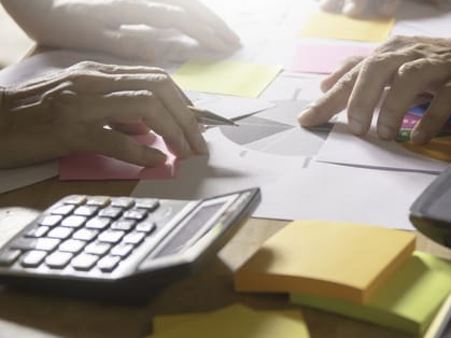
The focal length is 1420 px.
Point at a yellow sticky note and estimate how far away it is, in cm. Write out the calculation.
Pixel: (325, 259)
Endpoints: (237, 270), (413, 249)
Size in the image = sqrt((413 - 237)^2 + (270 - 249)^2) = 177 px
Actual size ≈ 9.9 cm
Depth = focal length * actual size / size in the image = 1420 * 9.9 / 177 = 79.4 cm
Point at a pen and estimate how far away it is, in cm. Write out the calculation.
Pixel: (210, 117)
Endpoints: (189, 109), (237, 125)
Size in the image = sqrt((237 - 189)^2 + (125 - 109)^2) = 51 px
Actual size ≈ 3.5 cm
Depth = focal length * actual size / size in the image = 1420 * 3.5 / 51 = 97.5 cm
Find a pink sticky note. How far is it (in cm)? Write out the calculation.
Pixel: (115, 166)
Endpoints: (59, 169), (177, 159)
Size in the image = sqrt((177 - 59)^2 + (169 - 159)^2) = 118 px
Actual size ≈ 7.8 cm
Depth = focal length * actual size / size in the image = 1420 * 7.8 / 118 = 93.9 cm
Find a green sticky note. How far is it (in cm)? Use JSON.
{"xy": [402, 294], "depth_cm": 77.3}
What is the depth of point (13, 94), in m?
0.988
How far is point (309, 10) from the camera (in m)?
1.245
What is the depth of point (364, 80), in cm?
99.6
